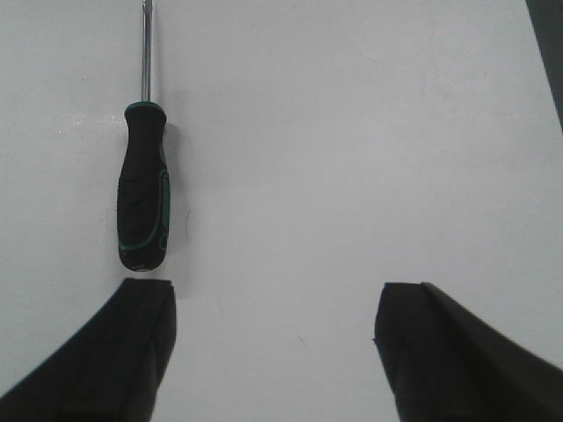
Point (34, 71) — depth (millimeters)? Digits only.
=> 319
Which of these two is further from the camera: point (355, 280), point (435, 403)?
=> point (355, 280)
Depth of point (324, 408) from the viewer (millimeters)? Digits only.
=> 243
What depth would a depth sensor at the camera report for point (140, 267) (millimeters)? Digits only.
=> 266
What's the straight distance from point (226, 31) over to point (324, 408) (millimeters)? Digits only.
=> 263
